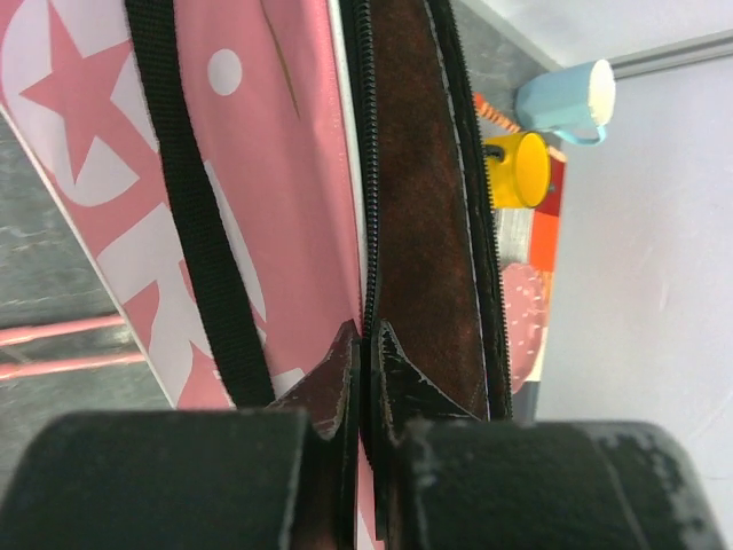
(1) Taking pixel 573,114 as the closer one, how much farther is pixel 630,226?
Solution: Approx. 121 mm
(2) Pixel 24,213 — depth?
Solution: Approx. 269 mm
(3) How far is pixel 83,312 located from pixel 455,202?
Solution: Approx. 270 mm
